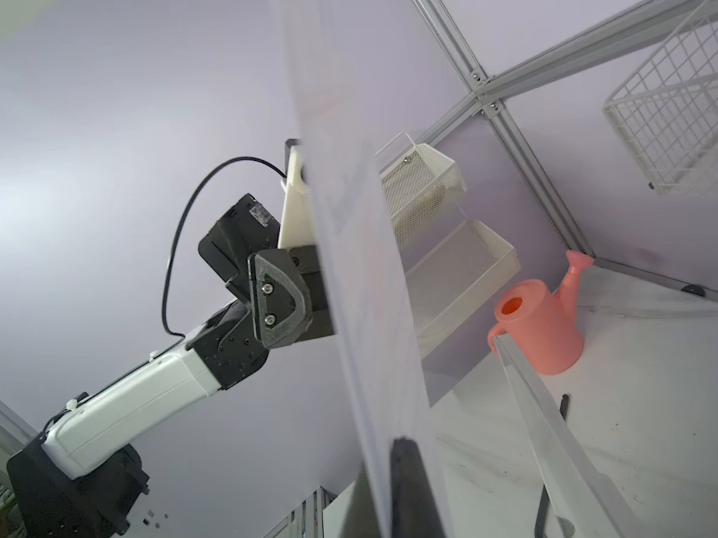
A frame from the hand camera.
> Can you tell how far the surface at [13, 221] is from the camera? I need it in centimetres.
Looks like 69.2 cm.
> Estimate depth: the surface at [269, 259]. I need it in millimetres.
I'd estimate 278 mm.
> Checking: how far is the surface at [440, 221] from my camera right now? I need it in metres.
The depth is 0.757 m.
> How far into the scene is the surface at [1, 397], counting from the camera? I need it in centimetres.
That's 75.1 cm.
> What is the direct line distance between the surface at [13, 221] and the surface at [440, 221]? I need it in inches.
28.8 in or so.
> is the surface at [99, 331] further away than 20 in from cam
yes
